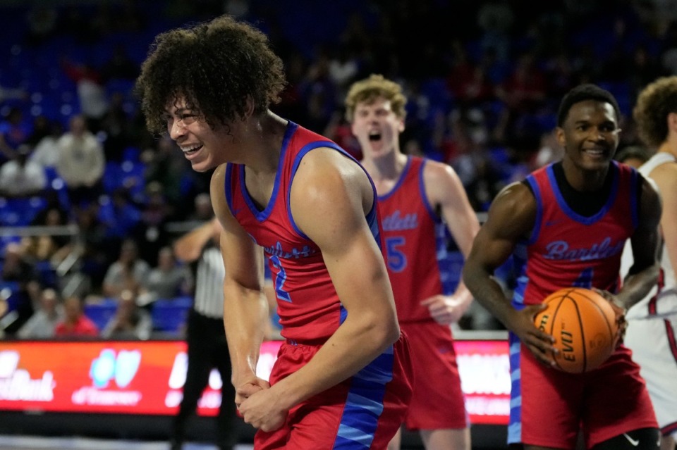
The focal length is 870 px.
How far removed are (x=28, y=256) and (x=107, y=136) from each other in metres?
2.73

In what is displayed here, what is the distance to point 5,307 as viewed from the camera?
33.7 feet

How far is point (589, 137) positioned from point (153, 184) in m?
8.64

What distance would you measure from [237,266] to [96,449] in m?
5.15

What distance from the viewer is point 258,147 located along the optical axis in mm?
2572

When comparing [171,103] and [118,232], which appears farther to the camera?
[118,232]

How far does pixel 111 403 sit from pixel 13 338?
1369 millimetres

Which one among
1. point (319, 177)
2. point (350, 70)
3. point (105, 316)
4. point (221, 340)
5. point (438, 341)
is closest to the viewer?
point (319, 177)

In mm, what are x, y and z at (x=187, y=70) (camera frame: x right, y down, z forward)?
(-423, -434, 2439)

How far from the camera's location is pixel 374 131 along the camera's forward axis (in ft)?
16.1

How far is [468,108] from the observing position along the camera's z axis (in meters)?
11.5

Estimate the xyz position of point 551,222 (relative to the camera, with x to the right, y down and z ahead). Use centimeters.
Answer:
(85, -1, 347)

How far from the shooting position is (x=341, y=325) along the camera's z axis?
2406 millimetres

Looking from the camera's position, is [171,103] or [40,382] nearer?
[171,103]

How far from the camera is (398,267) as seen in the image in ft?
15.2

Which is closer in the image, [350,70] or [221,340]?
[221,340]

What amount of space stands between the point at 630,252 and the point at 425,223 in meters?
1.07

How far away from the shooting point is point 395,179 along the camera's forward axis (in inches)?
190

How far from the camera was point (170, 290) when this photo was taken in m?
10.3

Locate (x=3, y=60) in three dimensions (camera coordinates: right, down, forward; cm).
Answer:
(-663, -326, 1723)

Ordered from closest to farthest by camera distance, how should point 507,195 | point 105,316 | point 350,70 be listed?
1. point 507,195
2. point 105,316
3. point 350,70

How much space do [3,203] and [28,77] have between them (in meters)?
4.21

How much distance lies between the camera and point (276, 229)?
257 cm
